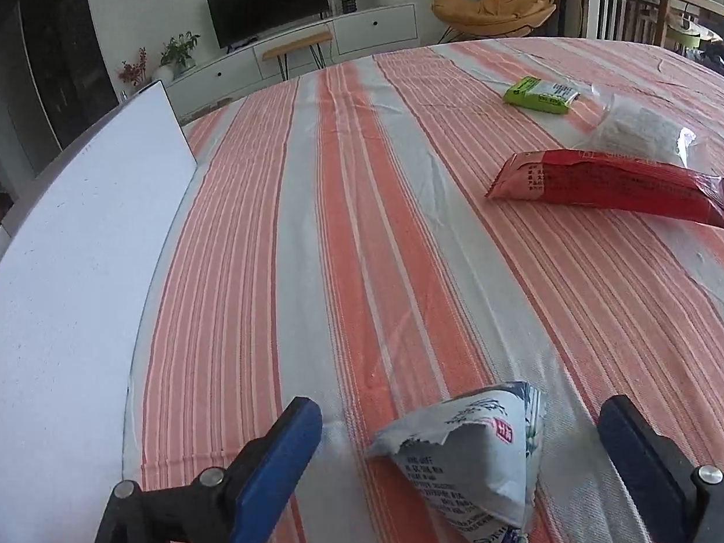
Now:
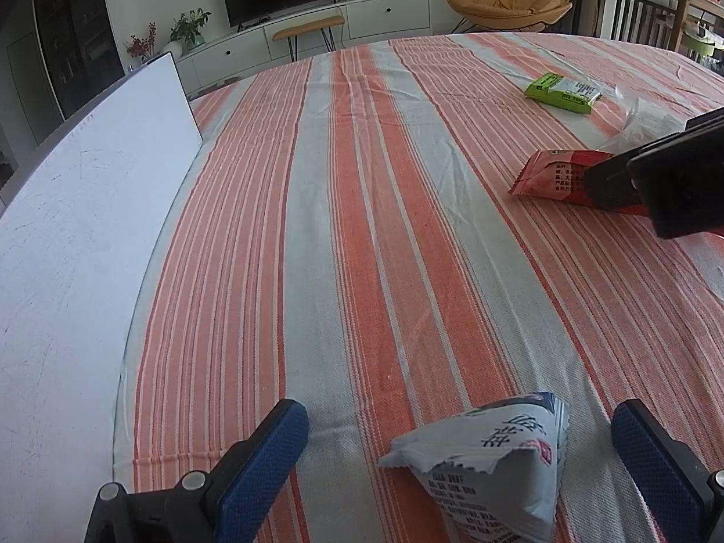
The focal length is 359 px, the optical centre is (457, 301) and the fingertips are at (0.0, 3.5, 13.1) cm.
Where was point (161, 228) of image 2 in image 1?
[161, 250]
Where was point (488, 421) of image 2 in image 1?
[456, 406]
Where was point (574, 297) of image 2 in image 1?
[549, 291]
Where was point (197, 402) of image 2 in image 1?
[199, 408]
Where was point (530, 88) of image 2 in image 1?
[508, 93]
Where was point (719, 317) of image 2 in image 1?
[699, 303]
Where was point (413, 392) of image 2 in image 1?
[396, 387]
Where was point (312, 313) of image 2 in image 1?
[302, 320]
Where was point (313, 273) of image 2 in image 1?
[303, 283]
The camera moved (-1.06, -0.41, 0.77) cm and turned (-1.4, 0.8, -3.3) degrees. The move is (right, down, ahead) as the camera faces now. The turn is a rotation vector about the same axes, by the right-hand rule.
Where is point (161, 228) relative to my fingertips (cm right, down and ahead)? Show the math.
In image 1: (161, 250)
Lens distortion: too large to triangulate
Estimated depth ≈ 17.7 cm
Right of the camera ≈ -20.1 cm
Down from the camera ≈ -4.9 cm
From the fingertips = (right, down, depth) - fingertips = (-20.1, -4.9, 17.7) - (0.0, 3.5, 13.1) = (-20.1, -8.4, 4.6) cm
Between the fingers? no
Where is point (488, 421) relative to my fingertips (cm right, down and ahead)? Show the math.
In image 1: (456, 406)
Lens distortion: small
Corrected for the turn = (456, 406) rotated by (1.4, -0.8, 3.3) degrees = (445, 396)
Disparity in x = 445 - 488 = -43 px
Pixels from centre = 445 - 457 = -12 px
Depth = (focal length · move right - pixels from centre · move ahead) / disparity = (359 · (-1.06) - (-12) · 0.77) / (-43) = (-380.54 - (-9.24)) / (-43) = -371.3 / (-43) = 8.6 cm
Right of the camera = (x - centre x) · depth / focal length = (488 - 457) · 8.6 / 359 = 0.7 cm
Down from the camera = (y - centre y) · depth / focal length = (421 - 301) · 8.6 / 359 = 2.9 cm
From the fingertips = (right, down, depth) - fingertips = (0.7, 2.9, 8.6) - (0.0, 3.5, 13.1) = (0.7, -0.6, -4.5) cm
Between the fingers? maybe
